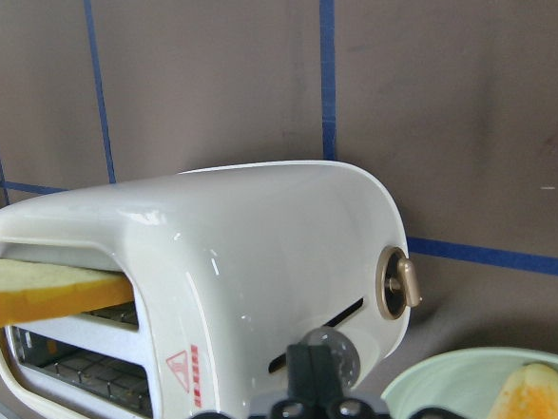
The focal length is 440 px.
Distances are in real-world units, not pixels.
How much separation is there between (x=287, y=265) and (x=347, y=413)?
0.222ft

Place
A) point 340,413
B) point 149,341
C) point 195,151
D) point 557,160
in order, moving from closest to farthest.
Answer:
point 340,413
point 149,341
point 557,160
point 195,151

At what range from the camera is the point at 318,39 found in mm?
277

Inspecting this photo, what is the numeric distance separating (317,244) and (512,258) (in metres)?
0.128

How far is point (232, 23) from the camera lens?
31.1cm

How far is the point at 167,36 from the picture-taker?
34.9 centimetres

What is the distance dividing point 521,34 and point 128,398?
0.261 meters

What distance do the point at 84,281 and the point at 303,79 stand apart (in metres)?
0.186

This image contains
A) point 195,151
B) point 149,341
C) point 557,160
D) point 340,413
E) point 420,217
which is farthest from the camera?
point 195,151

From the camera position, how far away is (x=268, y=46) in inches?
11.76

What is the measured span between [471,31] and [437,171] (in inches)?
2.98

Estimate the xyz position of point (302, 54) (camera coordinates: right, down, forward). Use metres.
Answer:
(0.015, -0.101, 0.286)

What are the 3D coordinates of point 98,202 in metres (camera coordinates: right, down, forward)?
(-0.077, -0.003, 0.188)

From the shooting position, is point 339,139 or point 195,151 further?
point 195,151

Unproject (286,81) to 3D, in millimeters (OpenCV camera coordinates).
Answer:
(5, -87, 298)

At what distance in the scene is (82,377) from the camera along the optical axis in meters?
0.240

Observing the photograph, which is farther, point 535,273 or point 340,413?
point 535,273

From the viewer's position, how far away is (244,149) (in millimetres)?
333

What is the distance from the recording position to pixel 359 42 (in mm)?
262

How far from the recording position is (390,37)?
0.825ft

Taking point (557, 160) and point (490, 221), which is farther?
point (490, 221)

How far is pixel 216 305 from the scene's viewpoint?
0.146m

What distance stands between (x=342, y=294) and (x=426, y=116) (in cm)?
12.2
